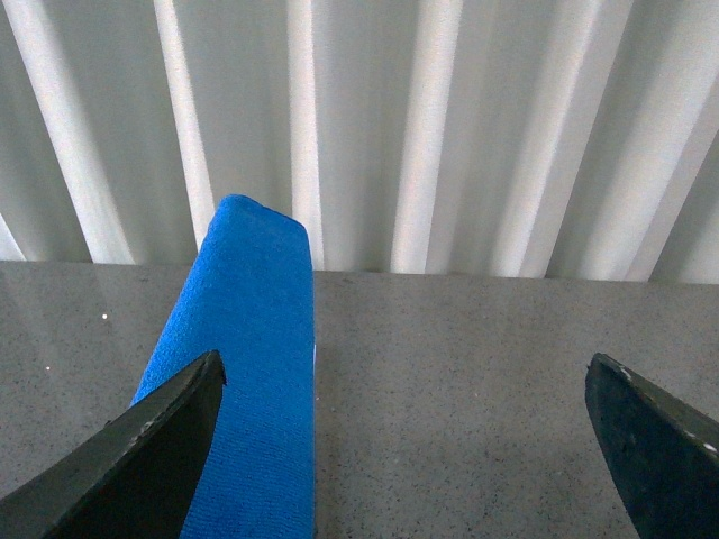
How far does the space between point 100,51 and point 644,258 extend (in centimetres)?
79.2

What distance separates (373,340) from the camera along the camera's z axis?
535 millimetres

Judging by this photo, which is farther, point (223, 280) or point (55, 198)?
point (55, 198)

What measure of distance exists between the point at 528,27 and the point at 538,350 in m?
0.377

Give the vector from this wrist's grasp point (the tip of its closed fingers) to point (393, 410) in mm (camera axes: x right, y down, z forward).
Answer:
(26, 112, 343)

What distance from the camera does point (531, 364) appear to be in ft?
1.679

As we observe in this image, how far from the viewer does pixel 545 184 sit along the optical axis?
58.4cm

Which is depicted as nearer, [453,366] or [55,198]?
[453,366]

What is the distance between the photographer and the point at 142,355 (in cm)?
49.6

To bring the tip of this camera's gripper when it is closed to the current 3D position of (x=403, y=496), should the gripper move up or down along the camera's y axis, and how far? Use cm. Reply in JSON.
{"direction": "down", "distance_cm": 16.0}

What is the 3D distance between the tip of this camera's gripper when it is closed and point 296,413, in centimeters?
17.5

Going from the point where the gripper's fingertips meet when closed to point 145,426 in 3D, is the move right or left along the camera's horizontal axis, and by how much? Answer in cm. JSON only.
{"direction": "left", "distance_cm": 4.4}

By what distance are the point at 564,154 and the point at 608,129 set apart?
85mm

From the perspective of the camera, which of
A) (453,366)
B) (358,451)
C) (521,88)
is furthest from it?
(521,88)

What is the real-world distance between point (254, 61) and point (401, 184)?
0.240 metres

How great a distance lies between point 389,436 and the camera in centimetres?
41.8

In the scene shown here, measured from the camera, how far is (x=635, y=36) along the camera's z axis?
0.531 meters

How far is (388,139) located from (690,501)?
56.5cm

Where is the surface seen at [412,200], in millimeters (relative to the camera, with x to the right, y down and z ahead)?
(73, -103, 606)

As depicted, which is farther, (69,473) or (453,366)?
(453,366)

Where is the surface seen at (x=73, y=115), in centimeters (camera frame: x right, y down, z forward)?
(-34.4, -19.5, 53.6)

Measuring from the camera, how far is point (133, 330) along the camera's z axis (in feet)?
1.743

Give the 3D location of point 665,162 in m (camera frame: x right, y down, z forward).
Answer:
(0.396, -0.147, 0.573)

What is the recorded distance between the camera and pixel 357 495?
365 mm

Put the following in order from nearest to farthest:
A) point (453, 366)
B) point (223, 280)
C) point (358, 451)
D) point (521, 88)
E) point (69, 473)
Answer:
point (69, 473)
point (223, 280)
point (358, 451)
point (453, 366)
point (521, 88)

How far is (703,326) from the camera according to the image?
592mm

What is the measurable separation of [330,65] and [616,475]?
19.96 inches
